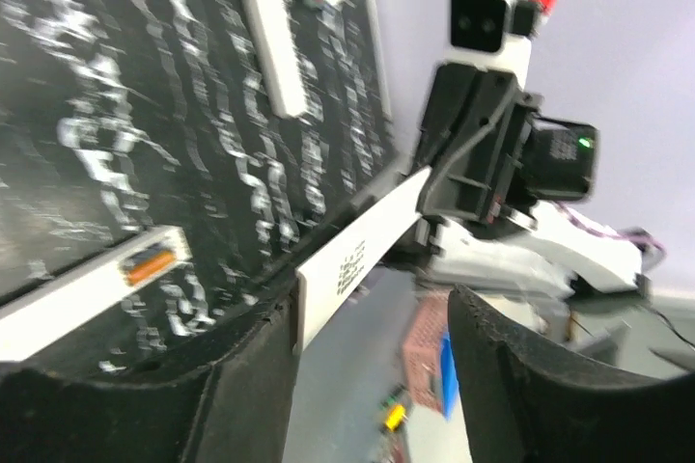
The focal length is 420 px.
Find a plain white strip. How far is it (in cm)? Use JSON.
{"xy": [276, 62], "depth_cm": 45.3}
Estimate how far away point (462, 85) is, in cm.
28.0
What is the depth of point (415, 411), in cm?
99.2
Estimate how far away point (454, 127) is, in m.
0.270
